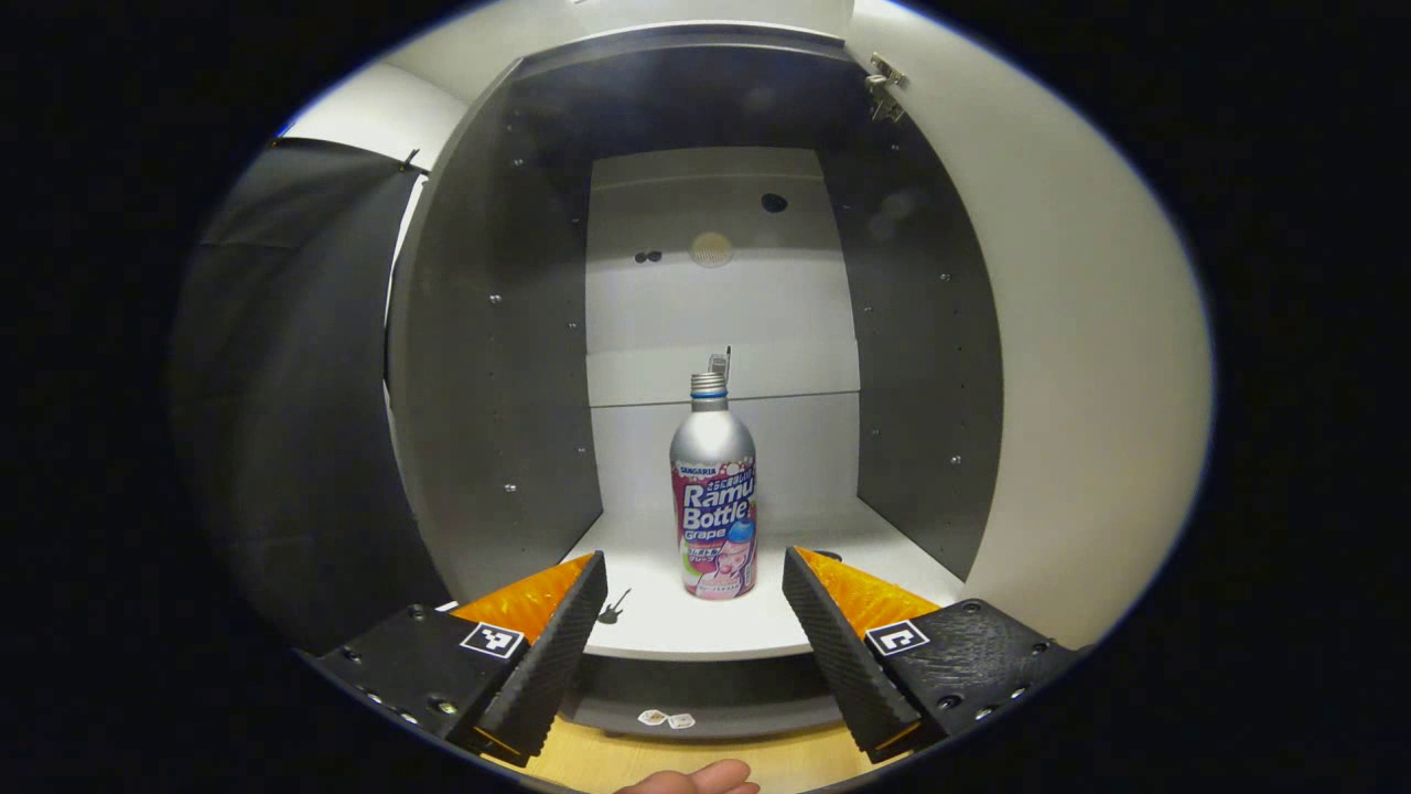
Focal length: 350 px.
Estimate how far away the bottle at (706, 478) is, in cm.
23.2
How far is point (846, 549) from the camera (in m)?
0.284
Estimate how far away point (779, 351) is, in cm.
39.5
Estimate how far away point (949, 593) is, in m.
0.173
